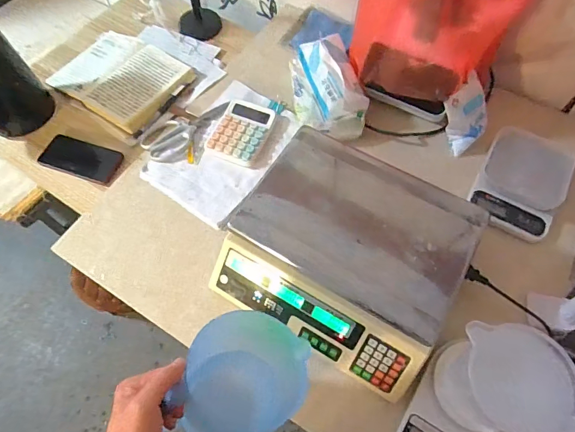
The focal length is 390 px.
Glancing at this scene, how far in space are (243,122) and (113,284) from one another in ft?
1.29

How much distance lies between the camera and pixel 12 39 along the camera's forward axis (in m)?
1.46

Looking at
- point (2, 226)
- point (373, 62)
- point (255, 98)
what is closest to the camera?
point (373, 62)

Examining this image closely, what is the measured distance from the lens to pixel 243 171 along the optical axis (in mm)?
753

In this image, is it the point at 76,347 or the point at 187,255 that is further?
the point at 76,347

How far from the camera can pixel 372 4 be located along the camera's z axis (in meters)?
0.69

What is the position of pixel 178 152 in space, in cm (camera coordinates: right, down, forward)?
(-21.9, -12.9, 78.8)

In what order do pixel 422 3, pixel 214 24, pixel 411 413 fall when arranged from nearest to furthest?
1. pixel 411 413
2. pixel 422 3
3. pixel 214 24

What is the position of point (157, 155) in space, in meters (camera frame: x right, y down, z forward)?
(-0.263, -0.121, 0.790)

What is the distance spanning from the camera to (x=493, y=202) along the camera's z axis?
0.71m

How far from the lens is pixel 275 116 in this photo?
0.82 meters

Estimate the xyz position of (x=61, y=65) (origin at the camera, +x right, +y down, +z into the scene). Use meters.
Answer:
(-0.544, -0.361, 0.944)

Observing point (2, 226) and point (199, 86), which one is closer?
point (199, 86)

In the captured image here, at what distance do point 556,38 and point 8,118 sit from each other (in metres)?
1.11

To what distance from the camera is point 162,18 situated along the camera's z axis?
0.92m

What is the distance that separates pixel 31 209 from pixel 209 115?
67.4cm

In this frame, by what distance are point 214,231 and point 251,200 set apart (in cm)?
14.3

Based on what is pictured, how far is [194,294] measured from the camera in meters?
0.67

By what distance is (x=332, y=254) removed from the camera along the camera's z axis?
56.9 centimetres

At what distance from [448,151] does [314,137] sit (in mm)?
307

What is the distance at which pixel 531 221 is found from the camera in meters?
0.69

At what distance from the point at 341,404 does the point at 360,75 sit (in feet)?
1.97

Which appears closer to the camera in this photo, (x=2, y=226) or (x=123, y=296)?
(x=123, y=296)
